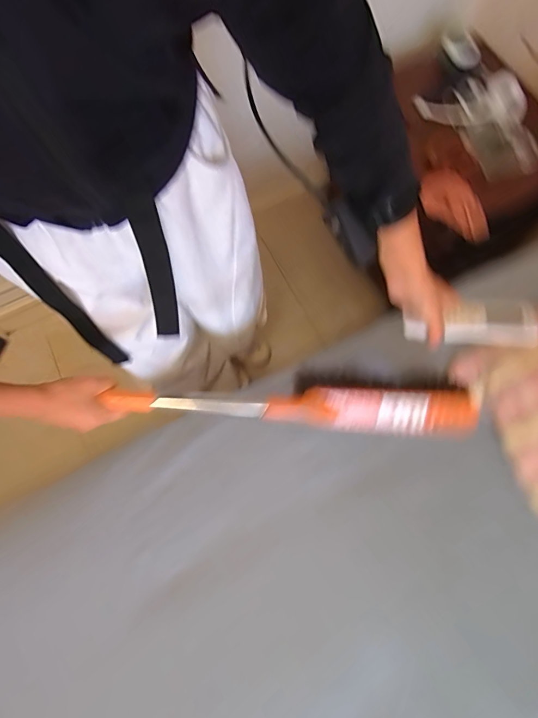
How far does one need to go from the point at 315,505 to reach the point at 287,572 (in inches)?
4.31

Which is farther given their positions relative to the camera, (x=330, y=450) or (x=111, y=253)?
(x=330, y=450)

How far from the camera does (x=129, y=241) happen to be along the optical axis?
0.434 m

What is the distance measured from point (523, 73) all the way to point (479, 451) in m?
0.854

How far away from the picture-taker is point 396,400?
1.762 ft

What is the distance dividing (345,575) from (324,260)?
3.172 feet

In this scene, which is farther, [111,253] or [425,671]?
[425,671]

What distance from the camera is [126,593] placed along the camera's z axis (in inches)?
53.23

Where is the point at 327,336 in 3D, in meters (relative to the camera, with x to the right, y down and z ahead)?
(0.188, -0.072, 1.258)

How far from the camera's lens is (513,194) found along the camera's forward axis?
82.3cm

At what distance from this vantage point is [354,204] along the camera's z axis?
413 mm

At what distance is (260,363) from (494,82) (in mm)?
883

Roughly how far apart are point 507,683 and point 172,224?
0.706 meters

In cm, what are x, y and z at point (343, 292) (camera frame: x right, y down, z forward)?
(24.3, -21.8, 128.2)

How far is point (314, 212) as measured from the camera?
131.9 cm

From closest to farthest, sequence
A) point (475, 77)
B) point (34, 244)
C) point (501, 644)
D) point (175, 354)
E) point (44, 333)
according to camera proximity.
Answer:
point (34, 244) → point (501, 644) → point (175, 354) → point (475, 77) → point (44, 333)

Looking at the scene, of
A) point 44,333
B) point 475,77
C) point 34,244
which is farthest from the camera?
point 44,333

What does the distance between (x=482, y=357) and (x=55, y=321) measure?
120.0 cm

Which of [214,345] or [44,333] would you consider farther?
[44,333]

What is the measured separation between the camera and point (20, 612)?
1148 mm

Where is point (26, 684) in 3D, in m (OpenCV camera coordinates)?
(-0.658, 0.882, 1.064)

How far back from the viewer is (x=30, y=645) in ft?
3.652

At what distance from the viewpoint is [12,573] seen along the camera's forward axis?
1198 mm
